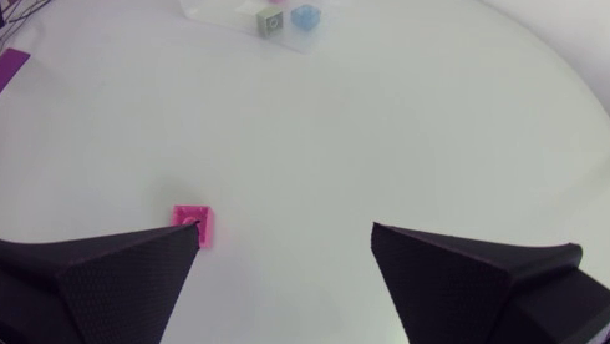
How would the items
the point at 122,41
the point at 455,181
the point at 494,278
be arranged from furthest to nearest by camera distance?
1. the point at 122,41
2. the point at 455,181
3. the point at 494,278

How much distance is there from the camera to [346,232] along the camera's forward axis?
234mm

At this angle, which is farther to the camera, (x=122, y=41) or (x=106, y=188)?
(x=122, y=41)

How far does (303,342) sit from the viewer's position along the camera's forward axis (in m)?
0.191

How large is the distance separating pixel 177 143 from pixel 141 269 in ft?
0.754

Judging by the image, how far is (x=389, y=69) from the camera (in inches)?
12.98

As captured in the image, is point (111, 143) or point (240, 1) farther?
point (240, 1)

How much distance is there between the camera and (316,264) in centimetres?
22.1

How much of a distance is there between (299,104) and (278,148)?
6.0 centimetres

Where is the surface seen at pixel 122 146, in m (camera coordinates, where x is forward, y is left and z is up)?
(0.264, 0.199, 0.026)

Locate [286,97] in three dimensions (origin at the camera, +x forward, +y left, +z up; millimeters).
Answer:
(300, 19, 80)

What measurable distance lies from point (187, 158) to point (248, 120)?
74 mm

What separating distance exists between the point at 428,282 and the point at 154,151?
27.5 centimetres

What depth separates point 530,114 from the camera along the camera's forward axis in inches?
12.45

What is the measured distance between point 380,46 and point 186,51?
0.871 feet

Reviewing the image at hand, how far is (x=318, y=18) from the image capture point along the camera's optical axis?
0.965 ft

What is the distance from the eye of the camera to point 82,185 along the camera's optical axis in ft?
0.785

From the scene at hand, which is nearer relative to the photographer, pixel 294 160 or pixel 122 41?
pixel 294 160

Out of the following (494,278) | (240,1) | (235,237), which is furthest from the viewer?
(240,1)

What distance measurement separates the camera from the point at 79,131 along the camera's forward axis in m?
0.272

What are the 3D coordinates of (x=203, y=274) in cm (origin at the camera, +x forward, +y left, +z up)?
(21.1, 8.2, -8.5)

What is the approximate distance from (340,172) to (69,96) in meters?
0.399

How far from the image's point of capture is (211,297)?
0.666 ft
